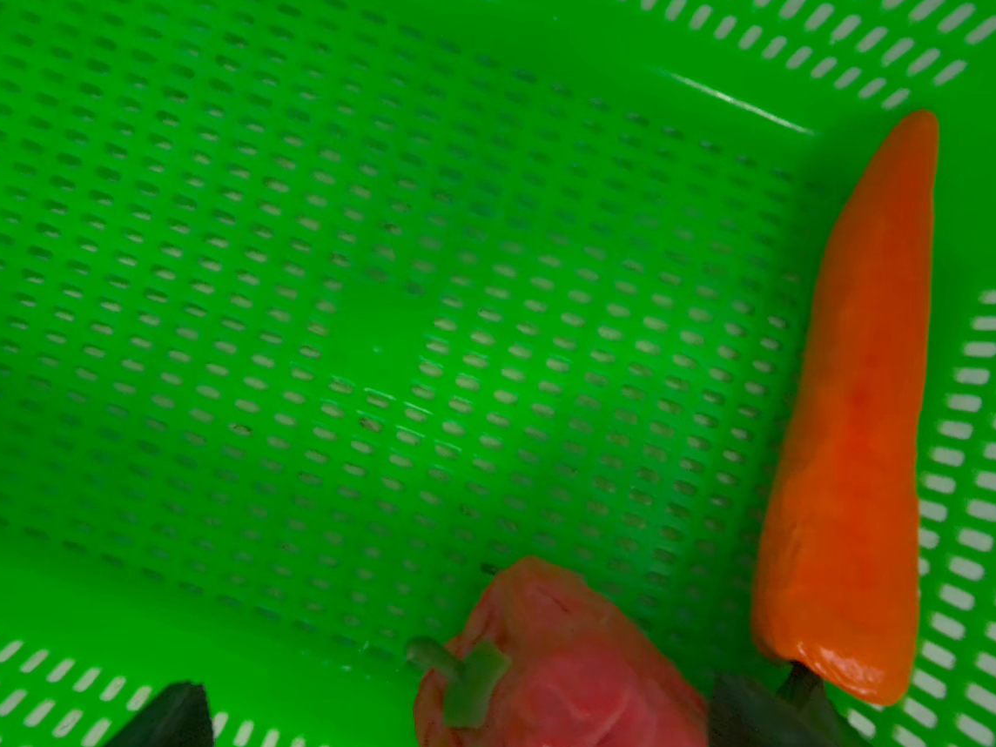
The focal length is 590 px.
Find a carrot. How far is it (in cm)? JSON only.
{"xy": [857, 428], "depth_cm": 15.2}
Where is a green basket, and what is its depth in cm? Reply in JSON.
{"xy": [260, 275], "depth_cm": 17.3}
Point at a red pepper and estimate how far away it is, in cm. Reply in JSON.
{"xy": [568, 736], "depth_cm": 11.9}
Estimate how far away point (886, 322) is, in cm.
15.4
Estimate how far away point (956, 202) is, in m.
0.16
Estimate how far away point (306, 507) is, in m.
0.18
